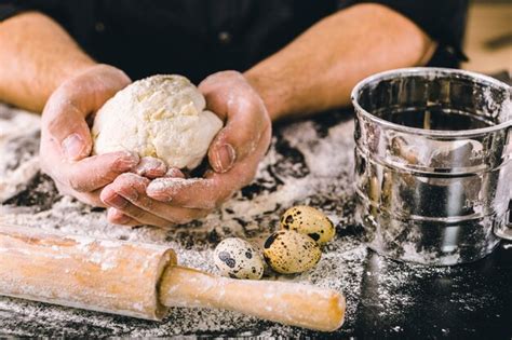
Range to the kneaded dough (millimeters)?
676
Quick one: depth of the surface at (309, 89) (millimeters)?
832
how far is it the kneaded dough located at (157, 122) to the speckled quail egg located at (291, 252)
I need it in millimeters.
134
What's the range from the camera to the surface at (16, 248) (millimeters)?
603
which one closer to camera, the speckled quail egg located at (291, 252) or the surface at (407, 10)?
speckled quail egg located at (291, 252)
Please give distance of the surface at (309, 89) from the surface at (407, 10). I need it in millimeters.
109
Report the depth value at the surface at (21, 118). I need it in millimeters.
843
